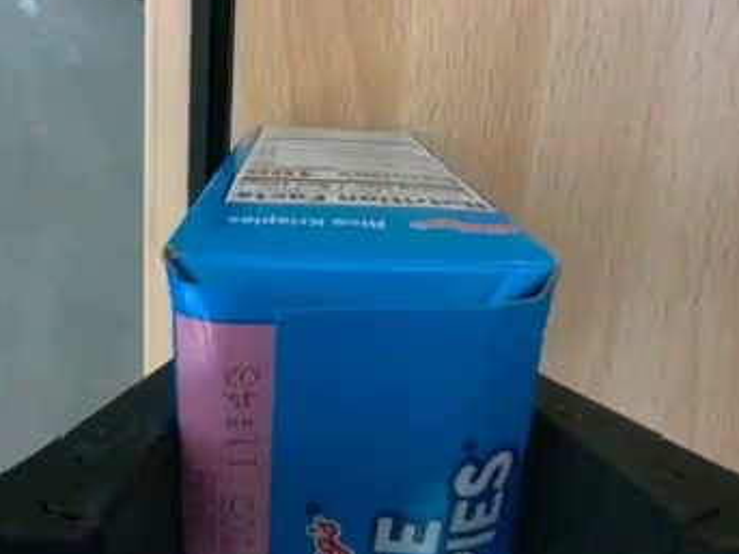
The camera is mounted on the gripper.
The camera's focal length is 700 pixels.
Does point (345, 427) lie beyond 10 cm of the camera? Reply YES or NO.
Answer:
NO
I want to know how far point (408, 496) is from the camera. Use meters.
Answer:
About 0.078 m
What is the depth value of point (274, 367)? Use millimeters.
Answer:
About 71 mm
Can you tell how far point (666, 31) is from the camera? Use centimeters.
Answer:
About 17.4 cm
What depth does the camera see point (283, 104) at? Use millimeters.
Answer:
About 185 mm
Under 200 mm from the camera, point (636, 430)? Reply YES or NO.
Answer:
YES
